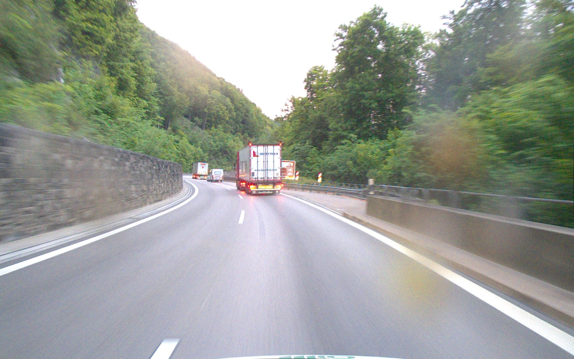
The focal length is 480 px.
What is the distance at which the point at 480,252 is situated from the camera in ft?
29.4

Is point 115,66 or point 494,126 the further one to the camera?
point 115,66

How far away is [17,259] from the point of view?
9.30 meters

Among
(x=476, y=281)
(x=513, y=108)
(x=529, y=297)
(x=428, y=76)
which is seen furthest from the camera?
(x=428, y=76)

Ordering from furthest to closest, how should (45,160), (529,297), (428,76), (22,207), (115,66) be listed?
(428,76) > (115,66) > (45,160) > (22,207) > (529,297)

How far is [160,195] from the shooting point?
28.8 metres

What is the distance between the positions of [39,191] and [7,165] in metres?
1.67

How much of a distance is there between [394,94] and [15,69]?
5580 cm

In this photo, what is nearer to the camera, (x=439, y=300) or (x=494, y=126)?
(x=439, y=300)

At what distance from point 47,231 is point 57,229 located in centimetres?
64

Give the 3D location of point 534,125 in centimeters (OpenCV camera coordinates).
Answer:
(1051, -211, 2090)

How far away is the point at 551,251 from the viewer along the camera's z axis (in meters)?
6.69

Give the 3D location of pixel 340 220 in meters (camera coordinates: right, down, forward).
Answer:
(1.75, 1.48, 17.19)

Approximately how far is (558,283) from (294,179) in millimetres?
59043

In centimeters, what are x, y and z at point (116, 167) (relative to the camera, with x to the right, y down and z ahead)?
(-701, -33, 1931)

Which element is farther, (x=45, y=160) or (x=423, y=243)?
(x=45, y=160)

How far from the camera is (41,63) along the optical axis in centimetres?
2297

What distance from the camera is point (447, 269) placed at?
8.05 m

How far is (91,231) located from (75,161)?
240 cm

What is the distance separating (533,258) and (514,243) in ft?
2.00

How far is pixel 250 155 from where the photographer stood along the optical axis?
36879 millimetres

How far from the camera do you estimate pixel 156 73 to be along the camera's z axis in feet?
243

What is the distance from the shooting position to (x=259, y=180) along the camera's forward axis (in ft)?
122
